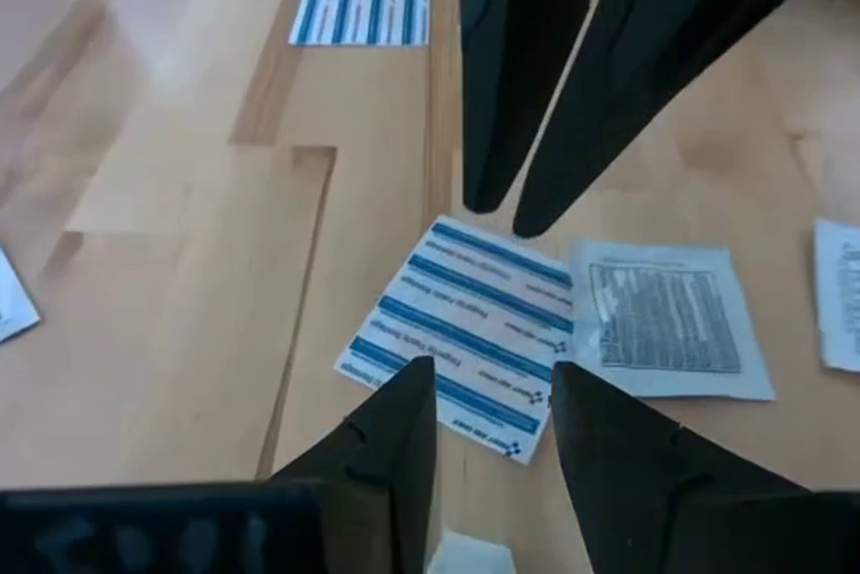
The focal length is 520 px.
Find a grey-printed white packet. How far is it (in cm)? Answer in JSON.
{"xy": [671, 319], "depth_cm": 15.5}
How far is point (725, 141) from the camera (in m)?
0.199
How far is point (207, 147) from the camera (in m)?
0.195
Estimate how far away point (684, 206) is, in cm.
18.0
